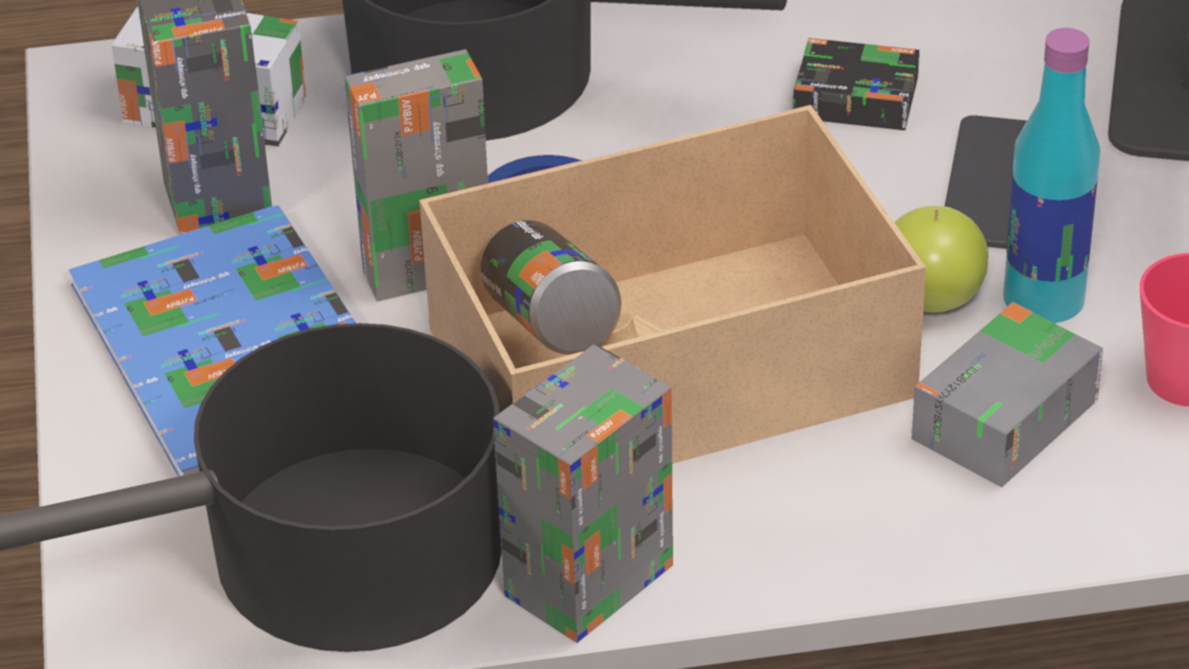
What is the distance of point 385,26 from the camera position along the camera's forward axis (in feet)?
7.837

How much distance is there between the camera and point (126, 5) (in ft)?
13.183

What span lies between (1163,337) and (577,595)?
0.461 meters

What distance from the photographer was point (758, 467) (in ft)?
7.053

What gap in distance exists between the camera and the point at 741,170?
2275mm

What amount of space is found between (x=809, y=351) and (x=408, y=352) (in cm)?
27.6

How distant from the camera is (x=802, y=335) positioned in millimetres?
2122

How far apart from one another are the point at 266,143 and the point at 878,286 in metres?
0.569

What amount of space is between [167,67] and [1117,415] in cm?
72.7

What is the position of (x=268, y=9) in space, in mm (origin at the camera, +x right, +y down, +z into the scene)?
(-420, -419, 4003)

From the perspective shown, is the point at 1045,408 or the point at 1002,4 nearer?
the point at 1045,408

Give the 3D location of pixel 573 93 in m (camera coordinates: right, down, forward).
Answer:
(-0.017, -0.192, 2.467)

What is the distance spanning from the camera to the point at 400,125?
2199 millimetres

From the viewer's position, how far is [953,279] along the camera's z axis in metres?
2.225

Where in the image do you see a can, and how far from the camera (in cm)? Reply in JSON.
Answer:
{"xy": [550, 287], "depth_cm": 209.2}

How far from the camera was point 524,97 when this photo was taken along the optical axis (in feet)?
7.953

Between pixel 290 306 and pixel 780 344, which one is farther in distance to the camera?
pixel 290 306
